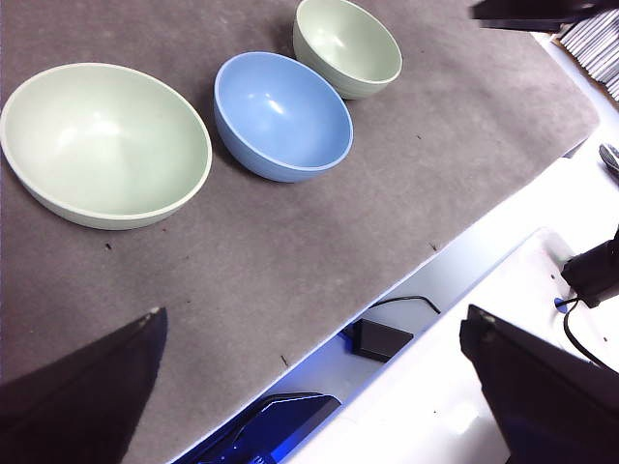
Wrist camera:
Who is nearer to the camera, the pale green bowl at (104, 144) or the blue bowl at (282, 116)?
The pale green bowl.
Give the depth of the spot at pixel (12, 273) relative to the camera.
29.4cm.
Tell me the distance from the camera to the spot at pixel (0, 238).
30.1cm.
Tell me the distance from the viewpoint to the spot at pixel (394, 226).
47.2cm.
Could you estimate how far the spot at pixel (425, 48) is from the camera?
68.9cm.
in the picture how much farther away the spot at pixel (133, 159) is than the spot at pixel (161, 401)
28.6cm.
Find the real distance, not the image one, between the blue bowl at (282, 116) and the pale green bowl at (104, 144).
18.1cm.
How far off is the spot at pixel (26, 389) from whoever took this picture?
6.9cm.
